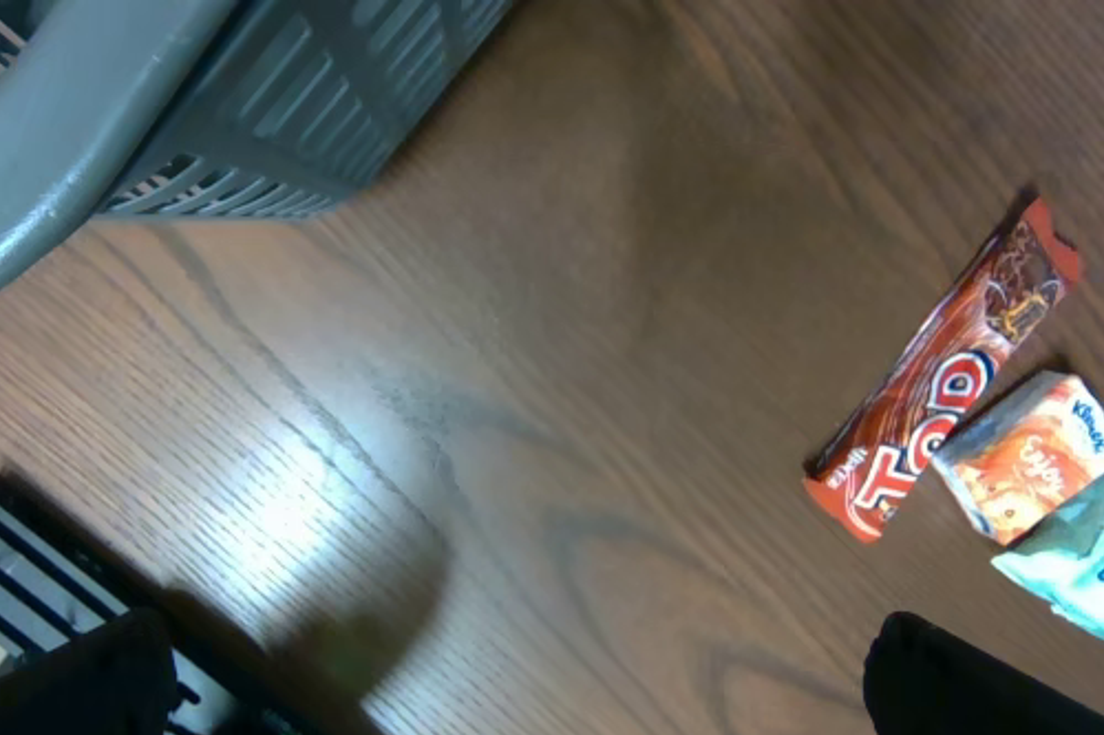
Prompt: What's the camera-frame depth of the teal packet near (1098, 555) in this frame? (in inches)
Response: I'd say 13.2 in.

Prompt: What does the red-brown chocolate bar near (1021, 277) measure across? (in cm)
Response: 4.1 cm

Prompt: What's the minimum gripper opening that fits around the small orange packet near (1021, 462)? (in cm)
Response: Roughly 5.2 cm.

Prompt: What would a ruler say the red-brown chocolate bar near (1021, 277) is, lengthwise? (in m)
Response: close to 0.171 m

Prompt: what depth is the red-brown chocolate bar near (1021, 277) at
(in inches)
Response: About 13.2 in.

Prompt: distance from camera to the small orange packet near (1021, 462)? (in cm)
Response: Estimated at 33.4 cm.

